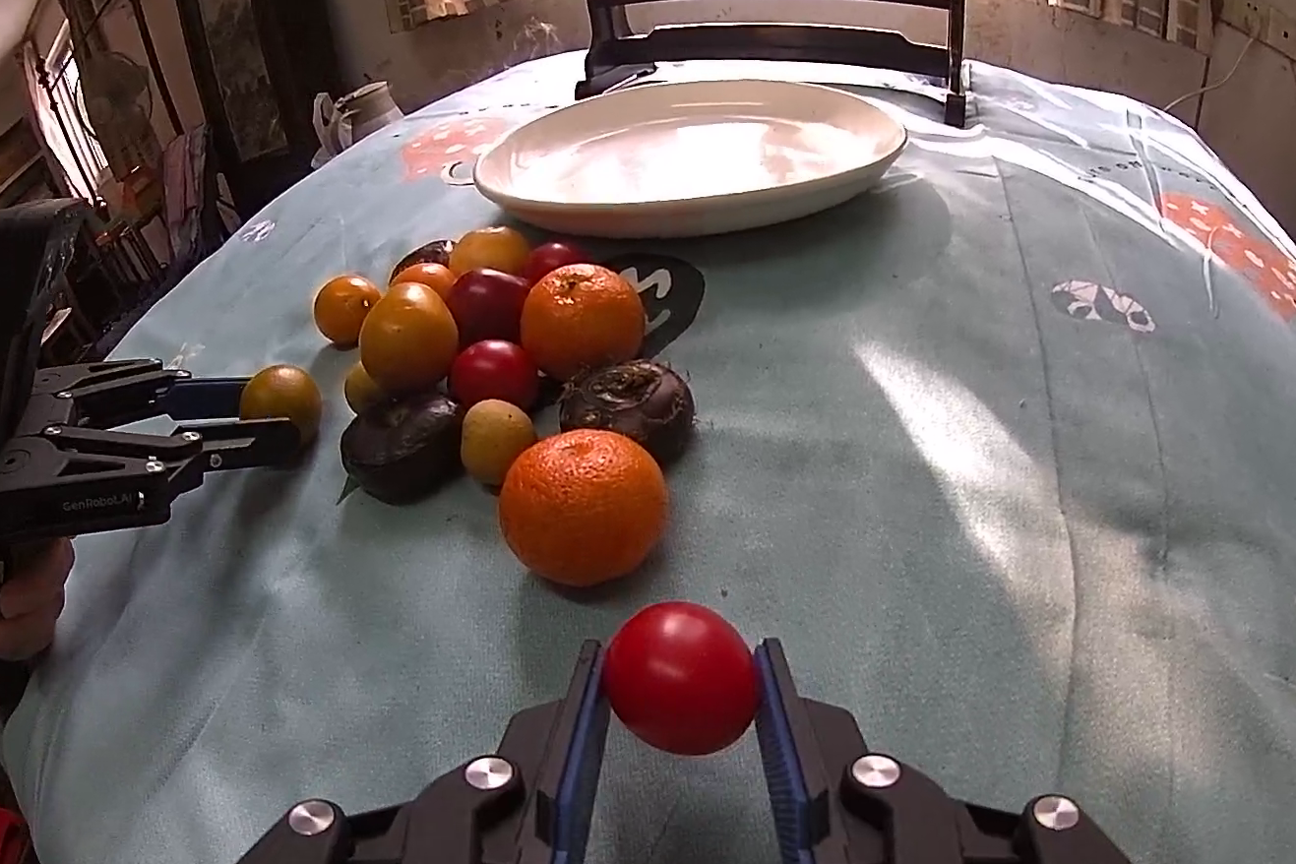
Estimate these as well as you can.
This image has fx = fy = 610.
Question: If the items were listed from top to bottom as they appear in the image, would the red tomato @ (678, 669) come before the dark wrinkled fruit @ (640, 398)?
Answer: no

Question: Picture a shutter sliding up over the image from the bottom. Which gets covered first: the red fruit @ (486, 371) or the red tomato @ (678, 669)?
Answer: the red tomato

